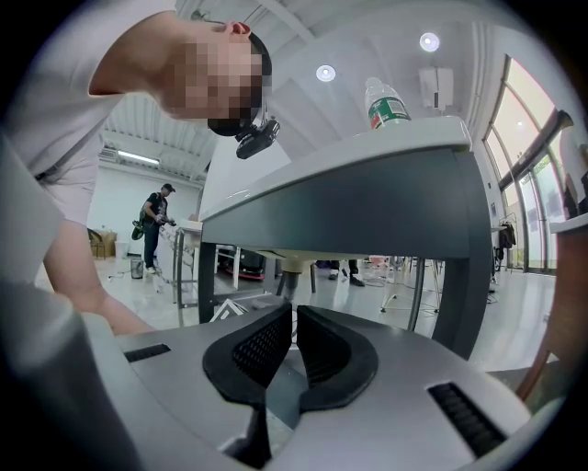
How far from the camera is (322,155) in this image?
0.424 ft

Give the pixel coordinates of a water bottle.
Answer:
[384, 104]

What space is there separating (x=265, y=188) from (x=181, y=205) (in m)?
4.95

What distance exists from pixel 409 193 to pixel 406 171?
0.67 inches

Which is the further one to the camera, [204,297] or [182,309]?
[182,309]

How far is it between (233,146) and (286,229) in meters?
2.13

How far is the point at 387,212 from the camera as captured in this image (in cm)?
8.9

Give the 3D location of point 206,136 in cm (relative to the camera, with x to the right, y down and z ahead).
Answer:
(-186.0, -208.3, 222.9)

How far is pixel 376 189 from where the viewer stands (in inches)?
3.73

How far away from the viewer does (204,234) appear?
44.5cm

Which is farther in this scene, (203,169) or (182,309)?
(203,169)

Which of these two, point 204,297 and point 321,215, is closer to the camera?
point 321,215

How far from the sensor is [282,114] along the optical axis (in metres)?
4.38

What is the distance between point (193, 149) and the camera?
8.423ft

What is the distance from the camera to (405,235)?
0.262 feet

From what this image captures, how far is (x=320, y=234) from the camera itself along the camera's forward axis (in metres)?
0.13

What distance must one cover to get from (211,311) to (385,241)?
0.65 meters

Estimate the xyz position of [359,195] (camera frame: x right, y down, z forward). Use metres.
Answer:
(0.052, -0.033, 0.104)
